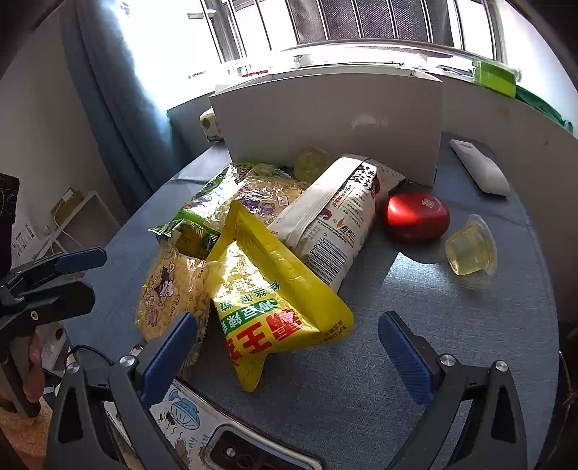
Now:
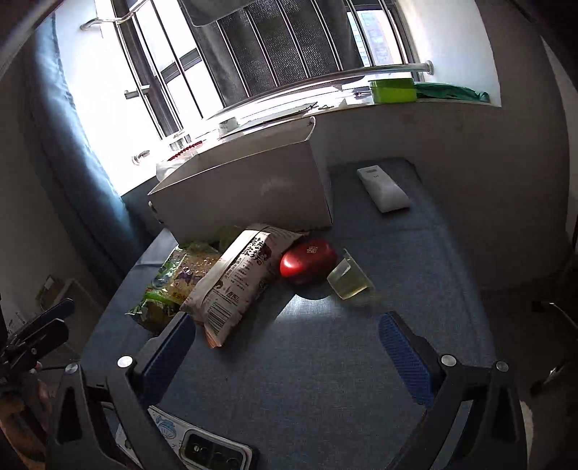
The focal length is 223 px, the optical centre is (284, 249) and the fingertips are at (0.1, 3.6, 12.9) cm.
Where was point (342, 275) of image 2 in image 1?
[471, 245]
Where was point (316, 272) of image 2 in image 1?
[427, 232]
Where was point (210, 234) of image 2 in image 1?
[280, 157]
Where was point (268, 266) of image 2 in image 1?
[375, 205]
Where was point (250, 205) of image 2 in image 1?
[336, 136]
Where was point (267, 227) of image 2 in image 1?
[368, 159]
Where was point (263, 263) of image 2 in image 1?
[373, 198]
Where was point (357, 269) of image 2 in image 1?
[491, 243]
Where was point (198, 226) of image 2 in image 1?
[265, 146]
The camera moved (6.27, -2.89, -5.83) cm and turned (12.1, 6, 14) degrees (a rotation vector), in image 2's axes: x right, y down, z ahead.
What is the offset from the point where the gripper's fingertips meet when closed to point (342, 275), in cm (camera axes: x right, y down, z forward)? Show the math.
Match in image 1: (471, 245)
Lens distortion: too large to triangulate
Depth by eye: about 18.5 cm
Right of the camera = (x - centre x) * depth / focal length = (342 - 284) * 18.5 / 223 = 4.8 cm
Down from the camera = (y - centre y) * depth / focal length = (275 - 249) * 18.5 / 223 = 2.2 cm
From the fingertips = (right, down, depth) - fingertips = (4.8, 2.2, 18.5) - (0.1, 3.6, 12.9) = (4.7, -1.4, 5.6) cm
Between the fingers? no
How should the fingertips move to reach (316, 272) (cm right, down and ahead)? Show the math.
Match in image 1: (427, 232)
Lens distortion: too large to triangulate
Depth by eye: about 22.0 cm
Right of the camera = (x - centre x) * depth / focal length = (316 - 284) * 22.0 / 223 = 3.2 cm
Down from the camera = (y - centre y) * depth / focal length = (272 - 249) * 22.0 / 223 = 2.3 cm
From the fingertips = (right, down, depth) - fingertips = (3.2, 2.3, 22.0) - (0.1, 3.6, 12.9) = (3.1, -1.3, 9.1) cm
Between the fingers? no
